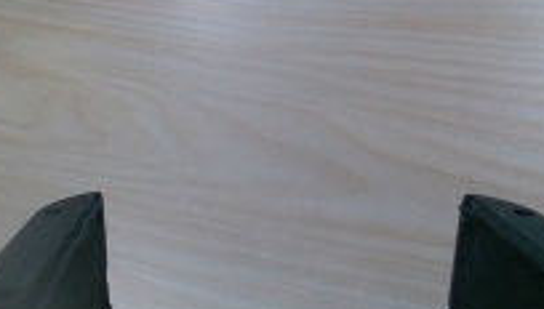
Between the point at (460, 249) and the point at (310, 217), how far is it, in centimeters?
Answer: 7.4 cm.
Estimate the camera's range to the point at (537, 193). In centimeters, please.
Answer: 17.3 cm.
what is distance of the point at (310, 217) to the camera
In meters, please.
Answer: 0.175 m.
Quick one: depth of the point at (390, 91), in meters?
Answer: 0.207 m.
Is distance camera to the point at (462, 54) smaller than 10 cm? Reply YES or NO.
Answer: NO.
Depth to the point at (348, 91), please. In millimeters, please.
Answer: 209 mm.
